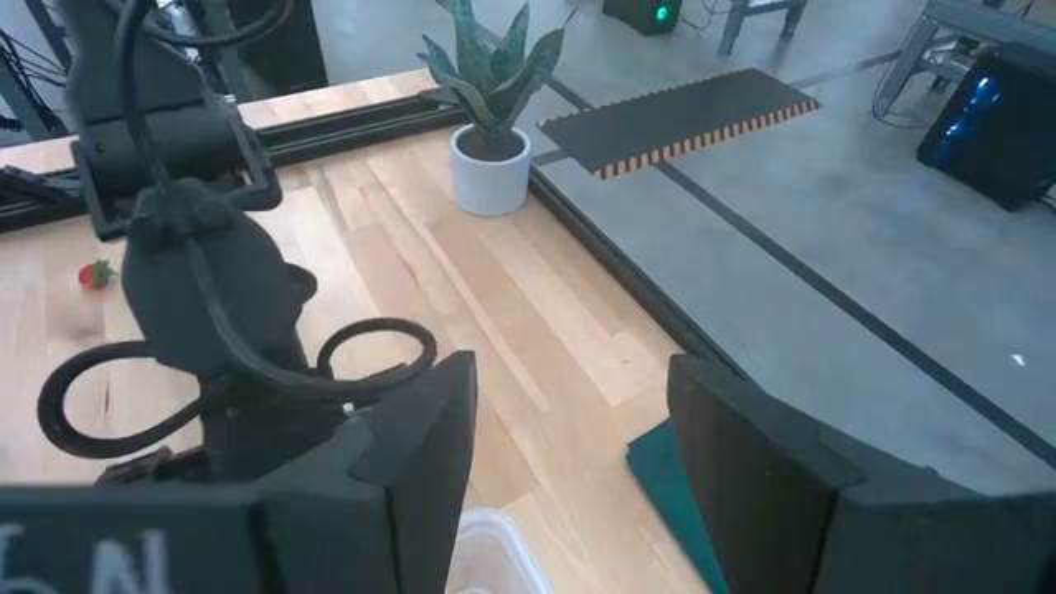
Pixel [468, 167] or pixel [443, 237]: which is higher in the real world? pixel [468, 167]
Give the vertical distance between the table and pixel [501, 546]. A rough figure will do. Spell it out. five centimetres
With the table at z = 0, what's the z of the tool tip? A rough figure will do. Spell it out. thirty-two centimetres
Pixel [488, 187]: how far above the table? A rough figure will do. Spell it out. four centimetres
